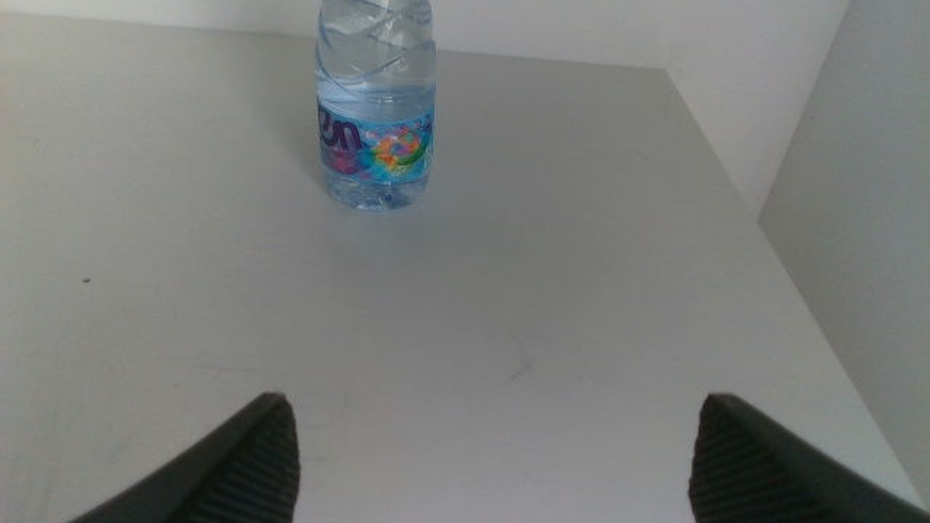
Input: How much distance separates the camera from the bottle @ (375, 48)? (Unit: millimeters) Reply in plain English.
Output: From the lens, the bottle is about 326 mm away.
Input: What lateral offset do the fingertips have to make up to be aligned with the bottle? (Unit: millimeters) Reply in plain English.
Output: Compared with the fingertips, the bottle sits off to the side by 51 mm to the left.
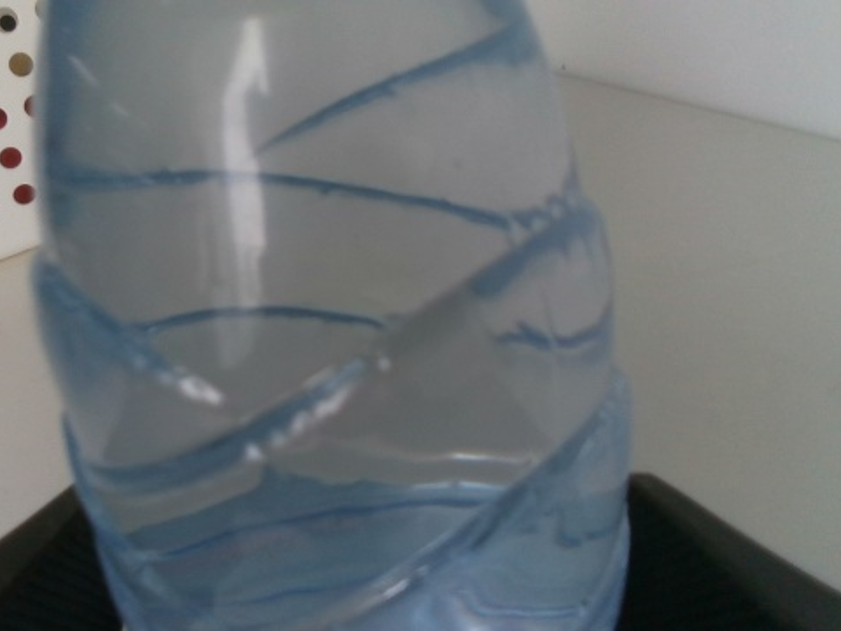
Input: How much distance separates the camera from the bottle? (Unit: millimeters) Reply in plain English.
Output: From the lens, the bottle is about 289 mm away.
Input: What lateral offset do the fingertips have to make up to be aligned with the bottle? (Unit: millimeters) Reply in plain English.
Output: Compared with the fingertips, the bottle sits off to the side by 7 mm to the left.
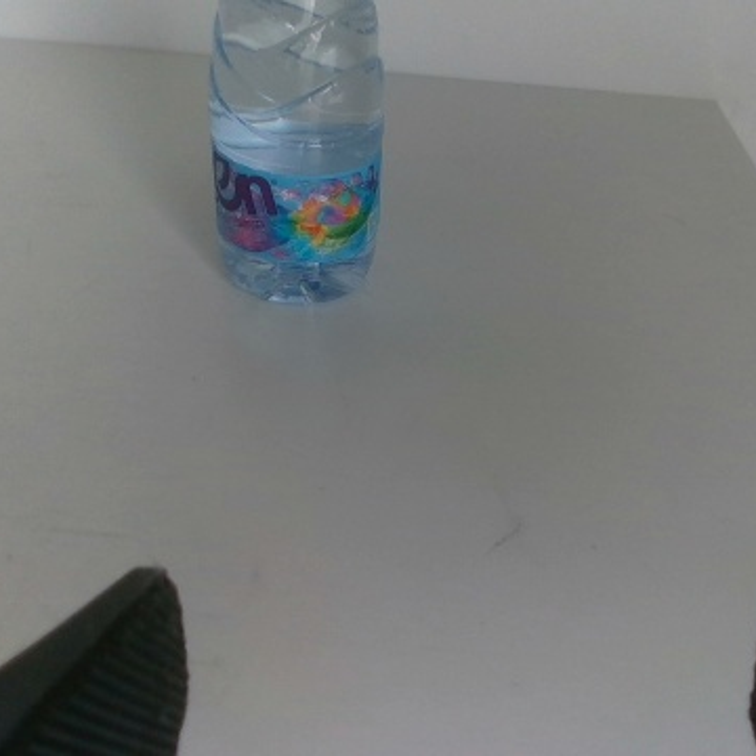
Input: How much distance separates the camera from the bottle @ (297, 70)? (Unit: millimeters) Reply in plain English.
Output: From the lens, the bottle is about 326 mm away.
Input: What lateral offset do the fingertips have to make up to be aligned with the bottle? (Unit: millimeters) Reply in plain English.
Output: Compared with the fingertips, the bottle sits off to the side by 51 mm to the left.
